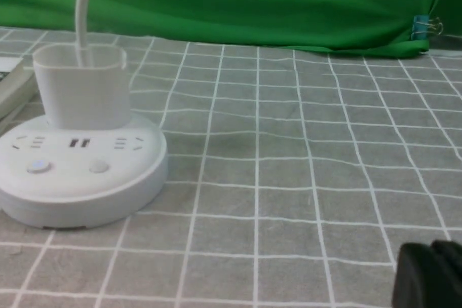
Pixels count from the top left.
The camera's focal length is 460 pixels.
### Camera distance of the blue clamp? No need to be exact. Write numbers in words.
Twenty-six inches.

